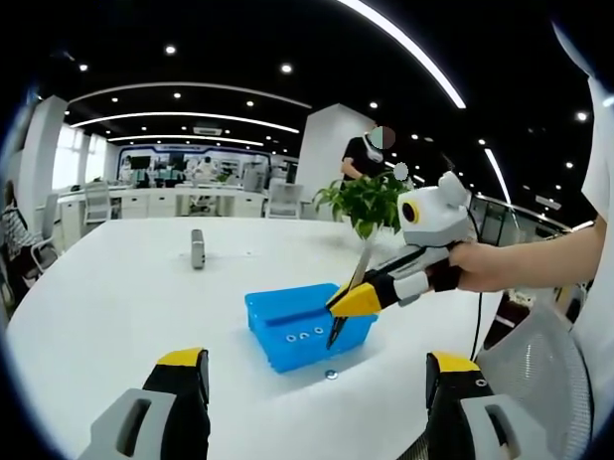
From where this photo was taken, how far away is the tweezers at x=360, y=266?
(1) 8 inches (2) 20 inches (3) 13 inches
(1) 8 inches
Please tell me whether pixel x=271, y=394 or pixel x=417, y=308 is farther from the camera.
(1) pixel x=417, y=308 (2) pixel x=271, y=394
(1) pixel x=417, y=308
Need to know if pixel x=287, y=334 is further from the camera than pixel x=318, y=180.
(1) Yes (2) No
(2) No
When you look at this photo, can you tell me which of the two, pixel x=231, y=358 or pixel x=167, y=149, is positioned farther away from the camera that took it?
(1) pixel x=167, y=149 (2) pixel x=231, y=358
(1) pixel x=167, y=149
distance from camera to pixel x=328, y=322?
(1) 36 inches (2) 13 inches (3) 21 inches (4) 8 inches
(2) 13 inches
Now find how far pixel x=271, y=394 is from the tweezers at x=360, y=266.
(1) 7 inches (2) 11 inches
(1) 7 inches
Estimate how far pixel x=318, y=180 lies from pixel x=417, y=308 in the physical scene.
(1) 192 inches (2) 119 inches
(2) 119 inches
